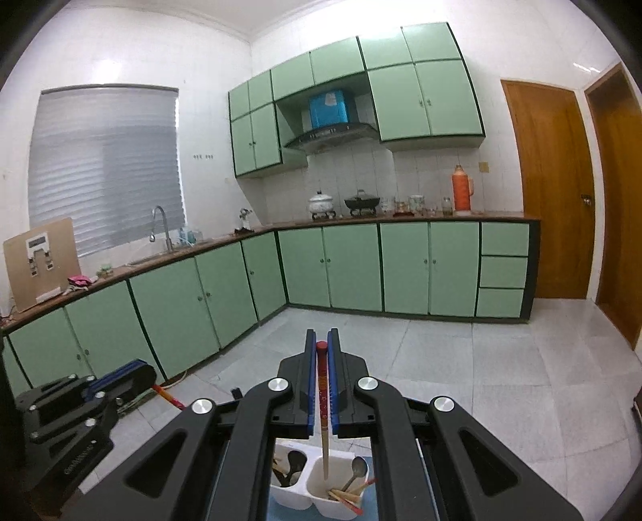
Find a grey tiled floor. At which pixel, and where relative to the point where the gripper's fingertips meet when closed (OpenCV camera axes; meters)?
[462,361], offset (0.826, 0.482, 1.082)

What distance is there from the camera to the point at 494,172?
5.197 ft

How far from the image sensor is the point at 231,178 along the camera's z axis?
231.1cm

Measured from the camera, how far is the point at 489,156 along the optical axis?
1.558m

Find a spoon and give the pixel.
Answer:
(356, 471)

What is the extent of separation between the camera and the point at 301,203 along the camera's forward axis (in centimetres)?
257.2

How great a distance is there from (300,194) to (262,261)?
946 mm

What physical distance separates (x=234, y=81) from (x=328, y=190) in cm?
180.4

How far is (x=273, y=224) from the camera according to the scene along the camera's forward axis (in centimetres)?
257.9

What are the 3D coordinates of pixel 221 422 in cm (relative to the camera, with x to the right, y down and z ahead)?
(-3.1, 4.7, 6.2)

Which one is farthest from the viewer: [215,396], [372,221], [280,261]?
[280,261]

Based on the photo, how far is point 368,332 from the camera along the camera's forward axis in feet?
5.695

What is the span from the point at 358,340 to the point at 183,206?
5.923 ft

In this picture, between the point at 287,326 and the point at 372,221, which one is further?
the point at 287,326

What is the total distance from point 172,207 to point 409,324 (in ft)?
7.031

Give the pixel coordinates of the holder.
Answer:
(317, 495)

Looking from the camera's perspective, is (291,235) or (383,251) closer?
(383,251)

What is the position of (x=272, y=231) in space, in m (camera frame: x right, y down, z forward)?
(-0.429, -0.368, 2.136)

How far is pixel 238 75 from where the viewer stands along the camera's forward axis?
2.127m

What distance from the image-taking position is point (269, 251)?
6.946 ft
